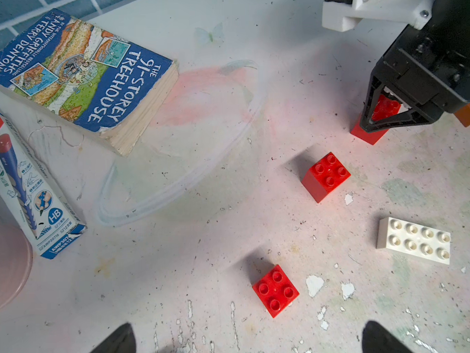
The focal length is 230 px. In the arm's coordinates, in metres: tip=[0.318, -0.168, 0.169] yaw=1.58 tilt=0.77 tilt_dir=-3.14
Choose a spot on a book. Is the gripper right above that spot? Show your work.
Book: at (86, 75)
Going straight down, the gripper lands at: (247, 292)
Error right in the image: about -0.198 m
Error up in the image: about 0.234 m
Image right, in the arm's axes = (cos(yaw), sin(yaw)) = (cos(1.58), sin(1.58)) = (-0.009, 1.000)
Image up, in the arm's axes = (-sin(yaw), cos(yaw)) = (-1.000, -0.009)
Move = error right * image right + error up * image up = -0.198 * (-0.009, 1.000) + 0.234 * (-1.000, -0.009) = (-0.232, -0.200) m
New position = tip + move = (0.318, -0.168) + (-0.232, -0.200) = (0.086, -0.368) m
Distance to move = sqrt((-0.232)^2 + (-0.200)^2) = 0.306 m
Lined up (within 0.02 m)? 0.306 >= 0.02, so no
